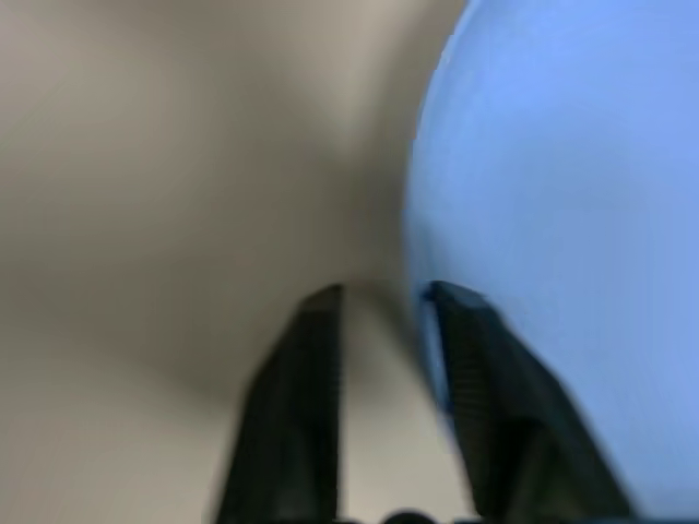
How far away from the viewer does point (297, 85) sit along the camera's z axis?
97mm

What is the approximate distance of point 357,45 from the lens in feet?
0.329

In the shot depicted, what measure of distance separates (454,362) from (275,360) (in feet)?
0.110

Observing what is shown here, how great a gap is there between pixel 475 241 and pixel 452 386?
3.8cm

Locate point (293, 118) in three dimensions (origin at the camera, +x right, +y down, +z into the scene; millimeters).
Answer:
(-12, -32, 96)

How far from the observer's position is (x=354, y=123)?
0.102 m

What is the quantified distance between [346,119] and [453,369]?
61mm

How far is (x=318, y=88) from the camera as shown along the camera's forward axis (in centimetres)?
9.8

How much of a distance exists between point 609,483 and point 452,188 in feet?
0.212

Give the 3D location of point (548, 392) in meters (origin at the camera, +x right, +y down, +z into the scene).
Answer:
(0.032, 0.020, 0.068)

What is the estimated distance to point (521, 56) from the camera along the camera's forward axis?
0.105m

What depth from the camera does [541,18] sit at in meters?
0.106

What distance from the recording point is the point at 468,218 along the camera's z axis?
0.339 ft

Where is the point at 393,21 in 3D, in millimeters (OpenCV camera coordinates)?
(12, -59, 104)

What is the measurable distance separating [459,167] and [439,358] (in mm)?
45

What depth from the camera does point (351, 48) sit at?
0.327 ft

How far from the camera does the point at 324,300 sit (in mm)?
83
